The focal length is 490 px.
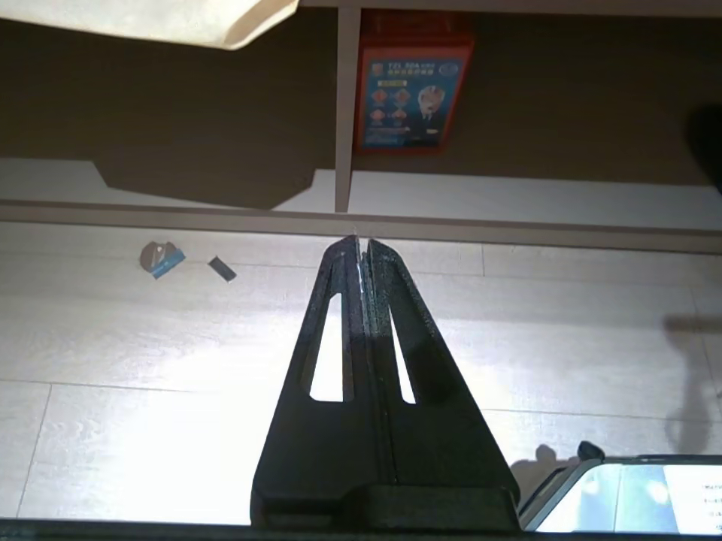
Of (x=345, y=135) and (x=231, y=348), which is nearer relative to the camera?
(x=345, y=135)

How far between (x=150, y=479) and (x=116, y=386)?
0.136 m

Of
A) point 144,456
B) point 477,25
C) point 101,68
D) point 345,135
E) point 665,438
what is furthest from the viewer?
point 477,25

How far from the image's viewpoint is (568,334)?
0.736 m

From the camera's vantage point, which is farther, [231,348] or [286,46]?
[286,46]

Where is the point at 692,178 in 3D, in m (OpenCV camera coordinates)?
(0.480, -0.134, 0.760)

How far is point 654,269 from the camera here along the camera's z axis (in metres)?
0.783

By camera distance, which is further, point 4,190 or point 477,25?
point 477,25

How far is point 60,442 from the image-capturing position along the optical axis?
0.629 metres

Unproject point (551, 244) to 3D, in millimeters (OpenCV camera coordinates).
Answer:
(291, -40, 784)

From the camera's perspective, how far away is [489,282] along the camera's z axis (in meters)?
0.760

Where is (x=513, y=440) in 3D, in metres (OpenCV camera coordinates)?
(0.202, 0.228, 0.674)

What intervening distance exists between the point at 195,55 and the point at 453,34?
1.427 ft

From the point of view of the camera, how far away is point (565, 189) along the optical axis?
2.433 feet

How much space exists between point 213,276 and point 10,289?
0.312m

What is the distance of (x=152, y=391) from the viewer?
662mm

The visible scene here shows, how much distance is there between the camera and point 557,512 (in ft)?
1.370

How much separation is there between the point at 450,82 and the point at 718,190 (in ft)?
1.424

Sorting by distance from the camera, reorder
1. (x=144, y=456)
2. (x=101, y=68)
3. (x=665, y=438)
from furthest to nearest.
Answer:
(x=101, y=68)
(x=665, y=438)
(x=144, y=456)

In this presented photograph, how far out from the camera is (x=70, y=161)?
0.711 m

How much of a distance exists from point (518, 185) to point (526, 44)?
10.43 inches

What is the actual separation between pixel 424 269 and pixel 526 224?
158 millimetres

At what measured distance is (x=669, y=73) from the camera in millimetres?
826
